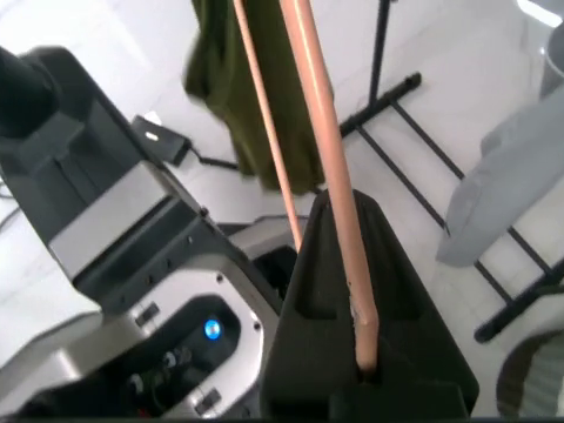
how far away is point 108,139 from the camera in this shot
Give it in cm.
approximately 44.2 cm
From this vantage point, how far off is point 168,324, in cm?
approximately 39.5 cm
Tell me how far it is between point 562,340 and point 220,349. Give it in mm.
approximately 781 mm
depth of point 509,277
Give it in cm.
approximately 103.0 cm
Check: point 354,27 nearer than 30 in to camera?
no
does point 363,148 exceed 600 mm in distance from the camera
yes
